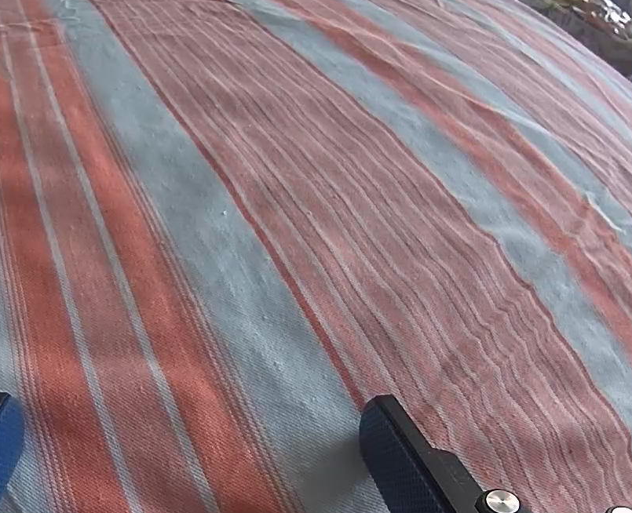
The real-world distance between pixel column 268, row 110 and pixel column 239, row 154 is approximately 0.03 m.
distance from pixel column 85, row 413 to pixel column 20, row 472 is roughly 0.02 m
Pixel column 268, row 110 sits 0.20 m from the camera.
